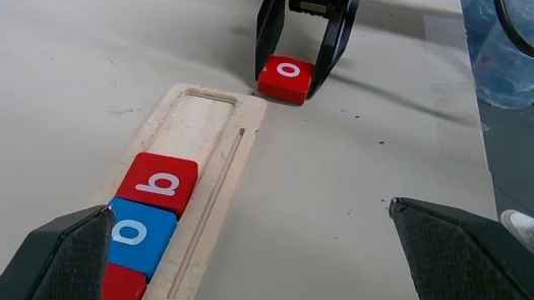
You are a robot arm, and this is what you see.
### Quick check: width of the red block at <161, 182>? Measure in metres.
0.03 m.

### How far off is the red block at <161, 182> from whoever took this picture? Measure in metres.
0.18 m.

